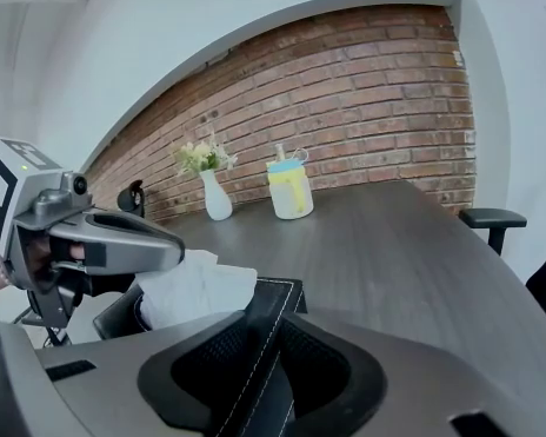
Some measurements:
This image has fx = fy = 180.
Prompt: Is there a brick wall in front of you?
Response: Yes, there is a brick wall behind the table.

Prompt: How far into the scene is the box seen at (261, 379), counting from the camera in centimeters? Digits only.
Response: 9.7

Prompt: Find the depth of the spot at pixel (195, 114). (Unit: centimeters) Digits only.
Response: 74.0

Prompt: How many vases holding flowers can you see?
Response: Just one.

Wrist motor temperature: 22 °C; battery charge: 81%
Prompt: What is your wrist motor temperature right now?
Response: My wrist motor temperature is 22 °C.

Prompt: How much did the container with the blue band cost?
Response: I can't tell what the container cost from this photo.

